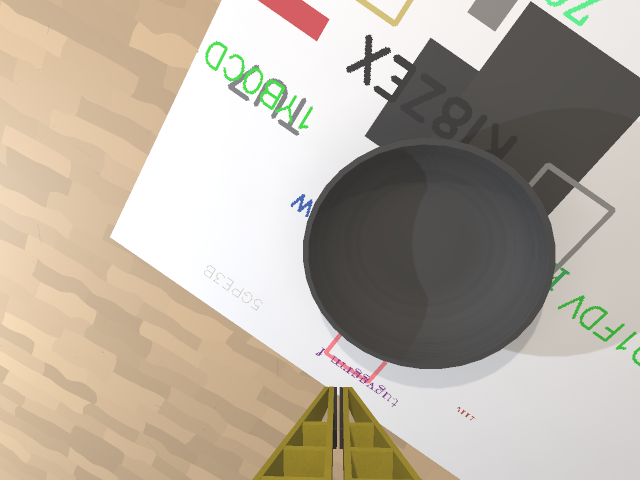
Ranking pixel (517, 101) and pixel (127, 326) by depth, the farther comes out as pixel (127, 326).
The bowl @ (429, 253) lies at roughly 26.9 centimeters from the camera.
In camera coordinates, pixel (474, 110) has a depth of 24.4 centimeters.
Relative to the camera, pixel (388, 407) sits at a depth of 31.2 centimeters.
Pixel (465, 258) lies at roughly 26.5 centimeters from the camera.
